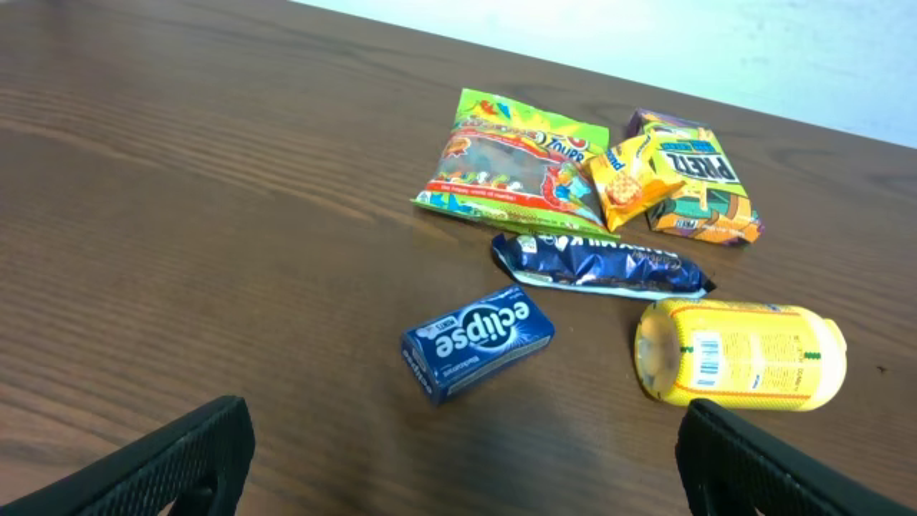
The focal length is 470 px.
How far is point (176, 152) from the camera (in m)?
0.35
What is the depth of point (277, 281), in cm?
28.2
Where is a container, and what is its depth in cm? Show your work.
Pixel: (750, 356)
Opposite edges: (737, 408), (743, 303)
Size in the image = sqrt((743 - 737)^2 + (408 - 303)^2) = 105 px
Actual size ≈ 5.4 cm
Depth = focal length * actual size / size in the image = 470 * 5.4 / 105 = 24.2 cm
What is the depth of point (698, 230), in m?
0.35
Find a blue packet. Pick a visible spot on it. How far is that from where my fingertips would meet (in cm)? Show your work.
Where the fingertips would meet: at (457, 423), depth ≈ 9.5 cm
Blue packet: at (578, 264), depth ≈ 29.9 cm
Forward = object depth - fingertip depth = 29.9 - 9.5 = 20.4 cm
Right of the fingertips ≈ 7.5 cm
Down from the fingertips ≈ -3.0 cm
Distance = sqrt(forward^2 + right^2 + down^2) = sqrt(20.4^2 + 7.5^2 + (-3.0)^2) = 21.9 cm
